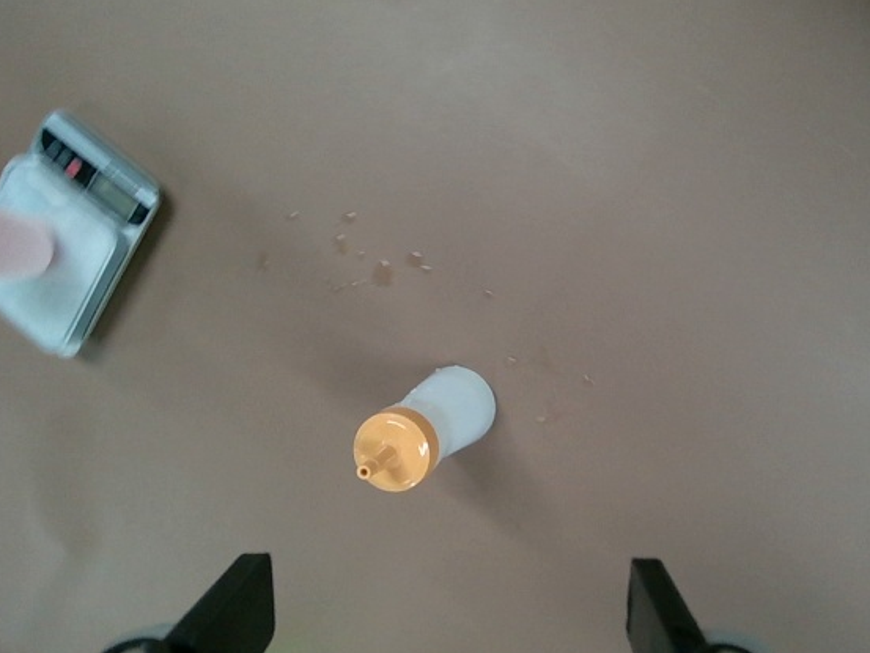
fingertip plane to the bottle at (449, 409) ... 29 centimetres
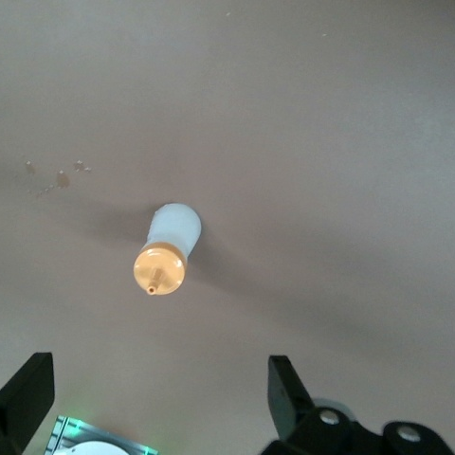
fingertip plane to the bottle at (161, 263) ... 21 centimetres
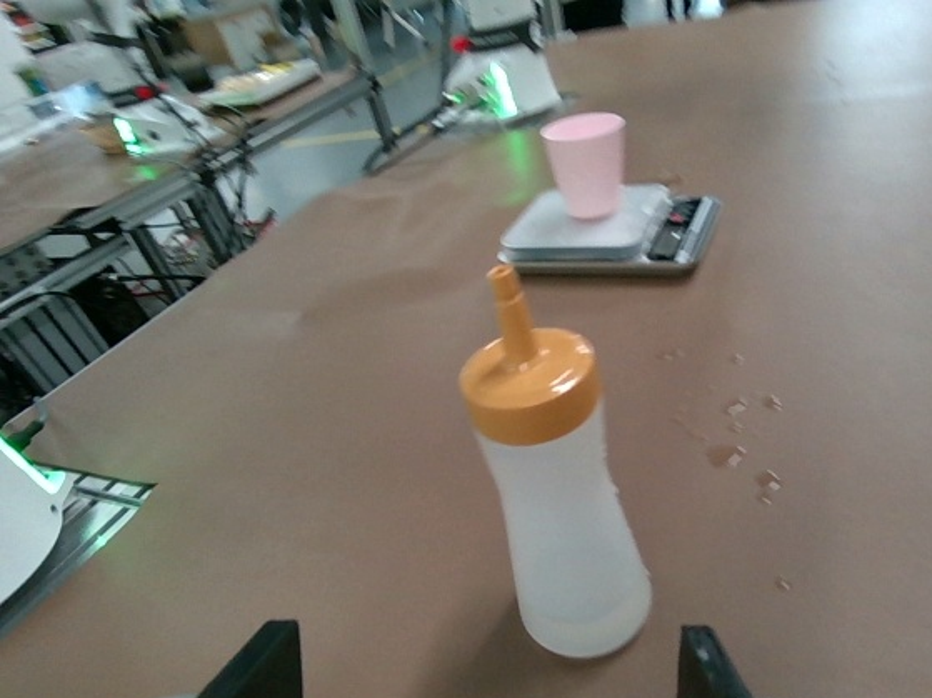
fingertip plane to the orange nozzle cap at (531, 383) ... 8 centimetres
